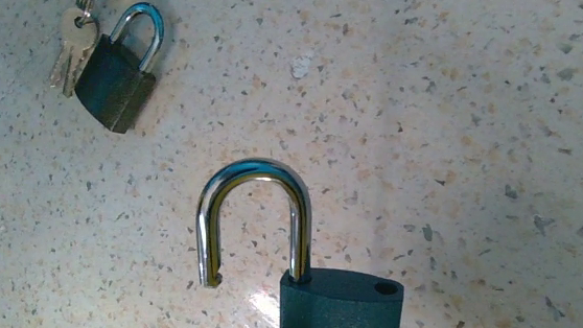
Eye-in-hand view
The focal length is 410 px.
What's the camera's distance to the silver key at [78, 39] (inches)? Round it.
7 in.
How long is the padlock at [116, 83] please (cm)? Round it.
5 cm.
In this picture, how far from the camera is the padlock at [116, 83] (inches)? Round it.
6 in.
